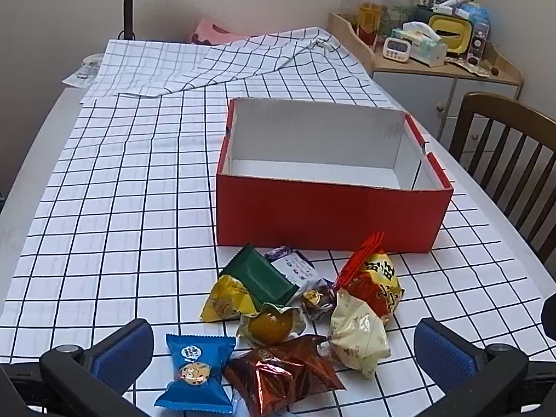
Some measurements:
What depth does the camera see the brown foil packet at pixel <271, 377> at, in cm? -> 33.2 cm
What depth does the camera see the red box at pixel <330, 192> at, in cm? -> 45.2 cm
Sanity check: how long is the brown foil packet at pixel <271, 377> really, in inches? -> 3.3 in
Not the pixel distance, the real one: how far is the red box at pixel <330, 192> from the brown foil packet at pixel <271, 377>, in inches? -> 8.4 in
